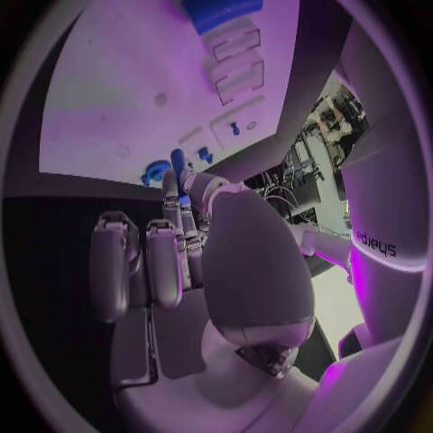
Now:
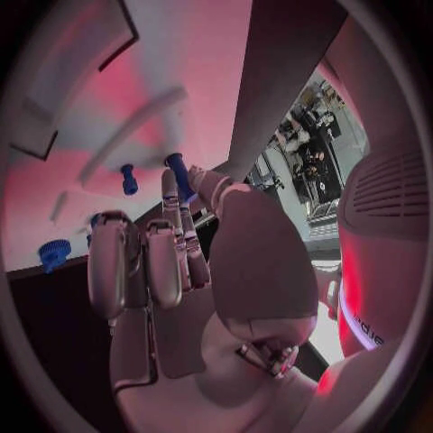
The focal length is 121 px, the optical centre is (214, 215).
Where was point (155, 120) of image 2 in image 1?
[252, 105]
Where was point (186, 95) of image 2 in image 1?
[264, 97]
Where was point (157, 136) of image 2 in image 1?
[250, 112]
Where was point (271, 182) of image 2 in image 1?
[311, 170]
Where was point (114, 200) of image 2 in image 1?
[215, 141]
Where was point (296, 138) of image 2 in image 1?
[338, 128]
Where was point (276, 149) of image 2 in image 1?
[318, 137]
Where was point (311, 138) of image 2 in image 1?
[354, 130]
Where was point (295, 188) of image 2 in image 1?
[335, 182]
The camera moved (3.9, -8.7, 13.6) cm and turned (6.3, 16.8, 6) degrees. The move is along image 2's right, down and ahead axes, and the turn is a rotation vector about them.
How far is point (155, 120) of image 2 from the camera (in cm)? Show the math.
Same point in image 1: (252, 105)
Lens distortion: too large to triangulate
Depth by eye ≈ 7.4 cm
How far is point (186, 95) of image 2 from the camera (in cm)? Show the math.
Same point in image 1: (264, 97)
Lens distortion: too large to triangulate
Depth by eye ≈ 7.3 cm
